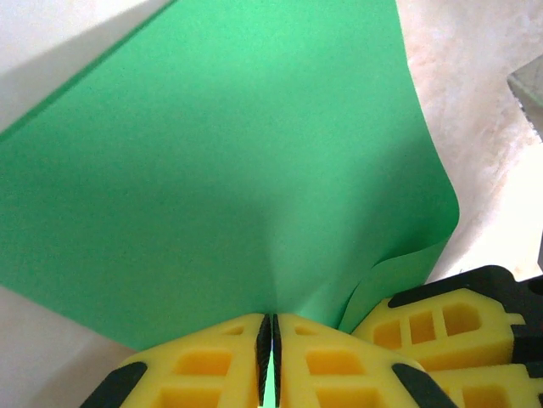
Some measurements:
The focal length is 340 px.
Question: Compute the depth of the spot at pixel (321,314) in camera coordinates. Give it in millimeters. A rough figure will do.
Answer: 107

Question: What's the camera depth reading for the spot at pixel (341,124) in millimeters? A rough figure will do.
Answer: 83

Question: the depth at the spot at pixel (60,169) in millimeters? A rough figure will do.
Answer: 52

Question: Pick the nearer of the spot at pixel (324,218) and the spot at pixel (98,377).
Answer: spot at pixel (98,377)

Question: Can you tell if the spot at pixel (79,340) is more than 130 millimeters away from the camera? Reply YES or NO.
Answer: NO

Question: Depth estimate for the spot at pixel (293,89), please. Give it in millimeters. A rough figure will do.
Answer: 72

